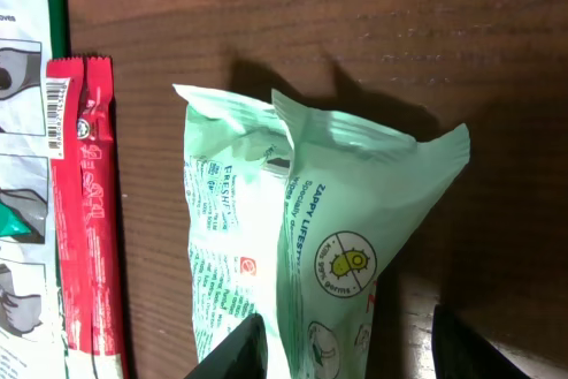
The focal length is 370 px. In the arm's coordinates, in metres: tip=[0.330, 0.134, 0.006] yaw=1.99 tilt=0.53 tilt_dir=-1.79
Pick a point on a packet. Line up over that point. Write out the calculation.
Packet: pixel (368, 179)
Where the gripper would land: (339, 342)
Gap right in the image ≈ 0.007 m
Gap up in the image ≈ 0.042 m
Image right, in the arm's axes = (cos(yaw), sin(yaw)) = (cos(1.99), sin(1.99)) = (-0.407, 0.913)
Image up, in the arm's axes = (-sin(yaw), cos(yaw)) = (-0.913, -0.407)
Move = gap right · image right + gap up · image up = 0.007 · (-0.407, 0.913) + 0.042 · (-0.913, -0.407) = (-0.041, -0.011) m
New position = tip + move = (0.330, 0.134) + (-0.041, -0.011) = (0.289, 0.123) m
Distance to move = √((-0.041)² + (-0.011)²) = 0.042 m
Lined up to begin with (within 0.02 m)? 0.042 ≥ 0.02, so no
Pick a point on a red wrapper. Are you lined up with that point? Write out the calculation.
Red wrapper: pixel (84, 176)
Where the gripper would land: (339, 342)
Gap right in the image ≈ -0.117 m
Gap up in the image ≈ 0.039 m
Image right, in the arm's axes = (cos(yaw), sin(yaw)) = (cos(1.99), sin(1.99)) = (-0.407, 0.913)
Image up, in the arm's axes = (-sin(yaw), cos(yaw)) = (-0.913, -0.407)
Move = gap right · image right + gap up · image up = -0.117 · (-0.407, 0.913) + 0.039 · (-0.913, -0.407) = (0.012, -0.123) m
New position = tip + move = (0.330, 0.134) + (0.012, -0.123) = (0.342, 0.011) m
Distance to move = √(0.012² + (-0.123)²) = 0.124 m
Lined up (within 0.02 m)? 0.124 ≥ 0.02, so no
